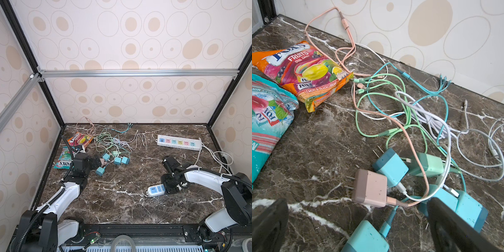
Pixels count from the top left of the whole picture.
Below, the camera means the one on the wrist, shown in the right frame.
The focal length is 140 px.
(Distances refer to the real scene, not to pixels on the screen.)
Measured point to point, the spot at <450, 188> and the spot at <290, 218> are 24.2 centimetres apart.
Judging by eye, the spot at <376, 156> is 25.5 centimetres from the camera.
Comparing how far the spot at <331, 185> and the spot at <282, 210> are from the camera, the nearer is the spot at <282, 210>.
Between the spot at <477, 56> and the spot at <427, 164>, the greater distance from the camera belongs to the spot at <477, 56>.
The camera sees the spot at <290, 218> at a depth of 16.5 centimetres.
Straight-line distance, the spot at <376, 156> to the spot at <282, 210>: 18.3 centimetres.
